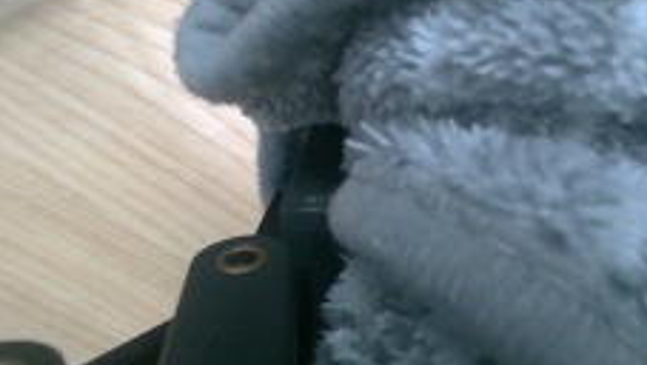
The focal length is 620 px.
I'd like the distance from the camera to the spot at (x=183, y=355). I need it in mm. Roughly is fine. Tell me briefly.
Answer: Roughly 67 millimetres.
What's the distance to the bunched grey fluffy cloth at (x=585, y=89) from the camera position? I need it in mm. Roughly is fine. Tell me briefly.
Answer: That's 58 millimetres.
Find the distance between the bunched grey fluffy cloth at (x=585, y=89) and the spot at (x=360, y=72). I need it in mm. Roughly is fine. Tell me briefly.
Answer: I get 26 millimetres.
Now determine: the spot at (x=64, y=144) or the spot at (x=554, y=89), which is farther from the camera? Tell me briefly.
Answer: The spot at (x=64, y=144) is further away.
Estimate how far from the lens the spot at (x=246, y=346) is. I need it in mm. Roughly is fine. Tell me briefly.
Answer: Roughly 67 millimetres from the viewpoint.
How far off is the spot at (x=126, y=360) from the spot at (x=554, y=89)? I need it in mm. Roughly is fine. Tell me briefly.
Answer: I get 56 millimetres.
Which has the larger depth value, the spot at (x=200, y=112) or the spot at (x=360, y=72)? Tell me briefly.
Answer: The spot at (x=200, y=112) is farther.
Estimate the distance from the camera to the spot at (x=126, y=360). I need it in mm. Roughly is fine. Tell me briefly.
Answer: I'd say 76 millimetres.
